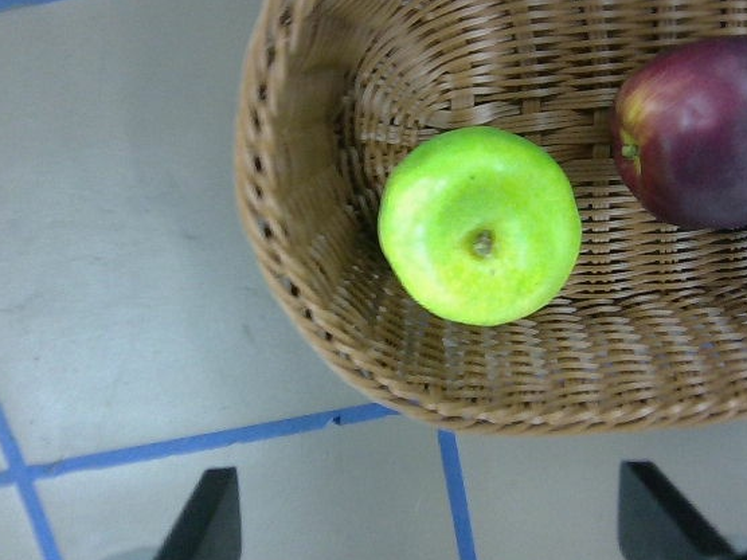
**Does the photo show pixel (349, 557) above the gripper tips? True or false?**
False.

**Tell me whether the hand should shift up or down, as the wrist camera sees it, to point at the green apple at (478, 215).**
Up.

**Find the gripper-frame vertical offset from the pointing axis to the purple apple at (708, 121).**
Up by 9.7 cm.

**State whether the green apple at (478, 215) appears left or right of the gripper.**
Right.

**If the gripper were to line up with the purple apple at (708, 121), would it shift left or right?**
Right.

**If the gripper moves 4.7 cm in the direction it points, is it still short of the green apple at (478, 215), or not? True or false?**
True.

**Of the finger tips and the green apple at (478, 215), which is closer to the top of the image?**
The green apple at (478, 215).

